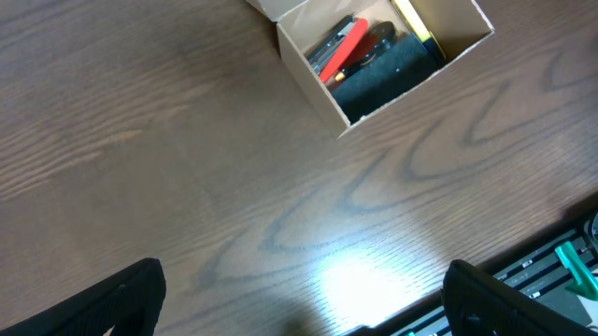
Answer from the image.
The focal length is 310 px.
[request] Looking down the gripper's axis, how far ahead of the tips is the box at (306,18) in centimeters?
[reply] ~31.6 centimeters
[request] Report the horizontal and vertical correction that brings the gripper in line with the box at (306,18). In centimeters, please.
[reply] right: 0.5 centimeters, up: 7.4 centimeters
